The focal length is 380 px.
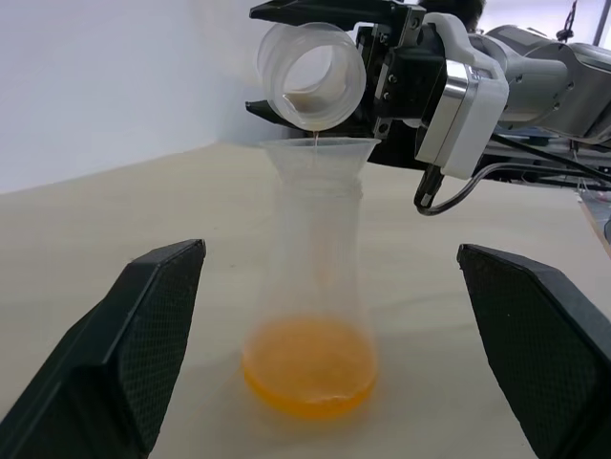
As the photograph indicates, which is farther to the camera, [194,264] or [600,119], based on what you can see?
[600,119]

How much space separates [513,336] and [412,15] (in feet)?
0.558

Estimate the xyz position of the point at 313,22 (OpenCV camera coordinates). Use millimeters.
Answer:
(4, -104, 185)

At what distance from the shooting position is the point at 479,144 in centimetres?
18.4

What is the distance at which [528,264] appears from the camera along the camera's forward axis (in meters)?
0.078

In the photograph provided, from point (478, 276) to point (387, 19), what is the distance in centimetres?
15.7

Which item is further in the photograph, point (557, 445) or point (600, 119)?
point (600, 119)

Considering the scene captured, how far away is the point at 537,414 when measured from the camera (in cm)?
6.9

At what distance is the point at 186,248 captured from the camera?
0.089 m

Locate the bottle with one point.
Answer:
(311,316)

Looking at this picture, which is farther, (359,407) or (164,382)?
(359,407)

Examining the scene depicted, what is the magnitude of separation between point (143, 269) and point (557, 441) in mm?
81

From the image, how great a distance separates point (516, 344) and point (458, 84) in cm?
13.8

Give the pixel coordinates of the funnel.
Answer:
(319, 158)

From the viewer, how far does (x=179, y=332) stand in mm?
80

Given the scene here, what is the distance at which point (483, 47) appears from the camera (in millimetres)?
229

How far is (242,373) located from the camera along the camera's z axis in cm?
23.9

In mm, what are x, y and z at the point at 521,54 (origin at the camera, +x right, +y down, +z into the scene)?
(147, -121, 251)

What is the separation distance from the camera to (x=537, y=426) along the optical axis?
6.9 cm
